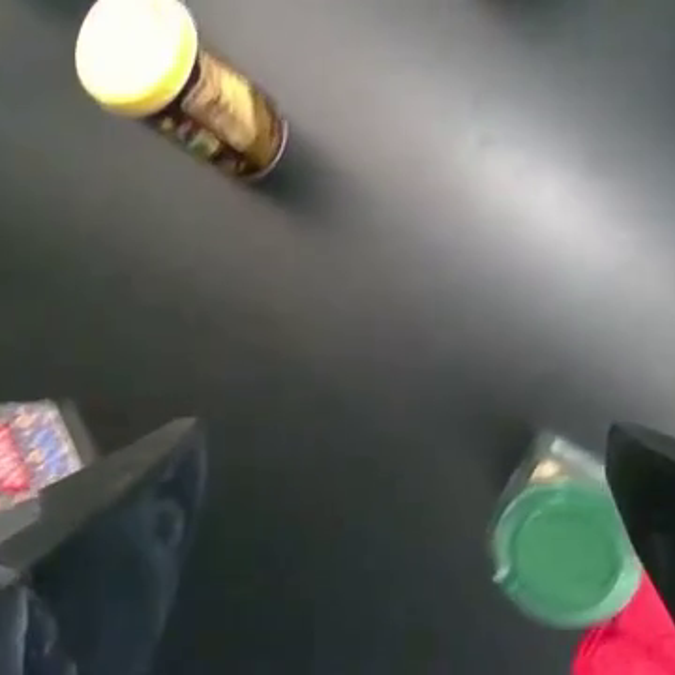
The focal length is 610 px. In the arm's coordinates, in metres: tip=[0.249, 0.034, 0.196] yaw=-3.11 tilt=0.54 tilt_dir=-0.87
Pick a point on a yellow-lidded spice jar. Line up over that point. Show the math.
Yellow-lidded spice jar: at (150, 75)
Going straight down, the gripper lands at: (520, 403)
Offset right in the image: about -0.131 m
Offset up in the image: about 0.133 m
Image right, in the arm's axes = (cos(yaw), sin(yaw)) = (cos(-3.11), sin(-3.11)) = (-1.000, -0.032)
Image up, in the arm's axes = (-sin(yaw), cos(yaw)) = (0.032, -1.000)
Move = offset right * image right + offset up * image up = -0.131 * (-1.000, -0.032) + 0.133 * (0.032, -1.000) = (0.135, -0.129) m
Goal = tip + move = (0.249, 0.034) + (0.135, -0.129) = (0.384, -0.095) m
Length of the move = sqrt(0.135^2 + (-0.129)^2) = 0.187 m
Lined up before moving (within 0.02 m)? 0.187 >= 0.02, so no
